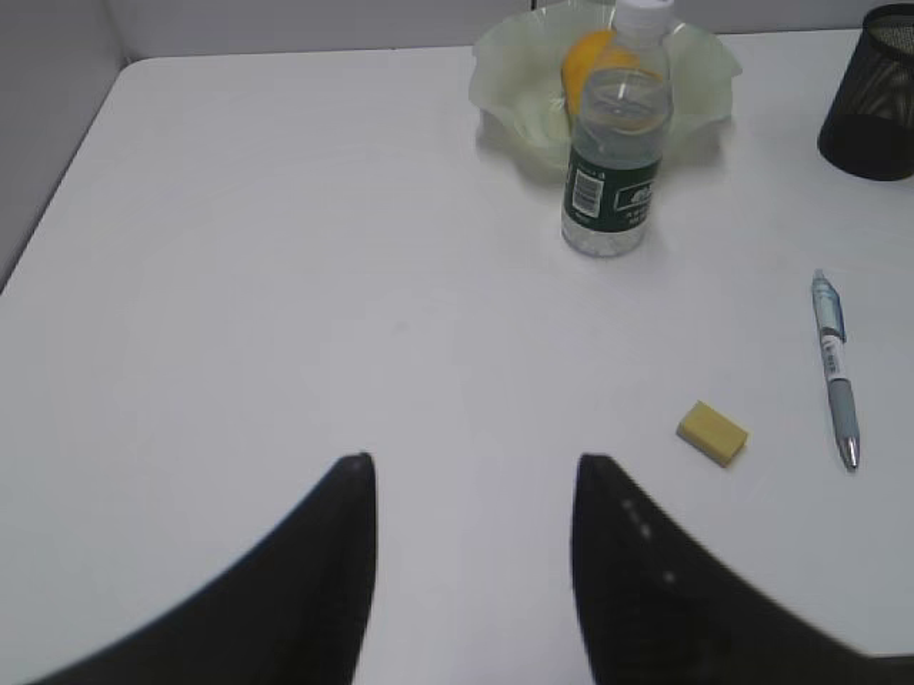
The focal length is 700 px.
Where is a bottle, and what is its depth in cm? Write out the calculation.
Pixel: (626, 99)
Edge pixels: (579, 116), (664, 135)
Size in the image = sqrt((664 - 579)**2 + (135 - 116)**2) = 87 px
Actual size ~ 5.2 cm
Depth = focal length * actual size / size in the image = 700 * 5.2 / 87 = 41.8 cm
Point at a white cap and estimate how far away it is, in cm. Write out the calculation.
Pixel: (639, 27)
Edge pixels: (613, 19), (671, 19)
Size in the image = 671 - 613 = 58 px
Actual size ~ 3.1 cm
Depth = focal length * actual size / size in the image = 700 * 3.1 / 58 = 37.4 cm
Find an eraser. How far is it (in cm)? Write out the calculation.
Pixel: (706, 428)
Edge pixels: (699, 450), (724, 417)
Size in the image = sqrt((724 - 699)**2 + (450 - 417)**2) = 41 px
Actual size ~ 2.3 cm
Depth = focal length * actual size / size in the image = 700 * 2.3 / 41 = 39.3 cm
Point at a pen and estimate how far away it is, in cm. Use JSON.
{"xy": [826, 303], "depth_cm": 44.7}
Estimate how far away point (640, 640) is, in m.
0.081
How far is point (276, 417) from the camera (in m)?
0.414
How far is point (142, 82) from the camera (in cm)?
66.2
